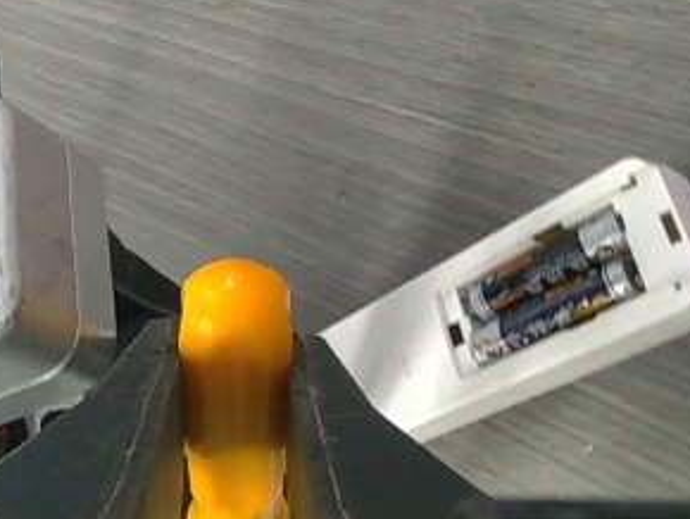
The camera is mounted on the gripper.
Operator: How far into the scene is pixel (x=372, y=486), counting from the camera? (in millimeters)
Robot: 82 mm.
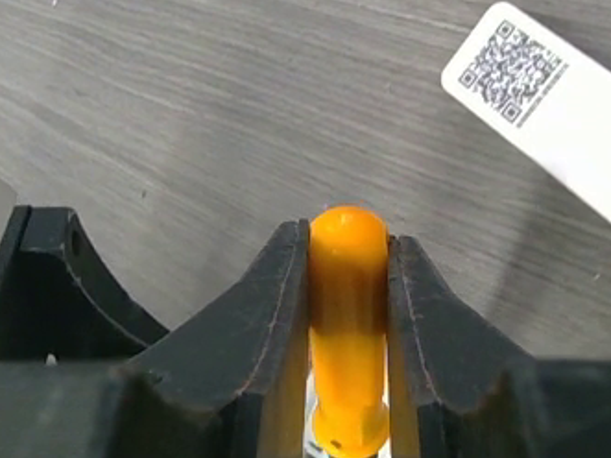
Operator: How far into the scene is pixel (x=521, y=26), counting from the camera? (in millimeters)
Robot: 221 mm.
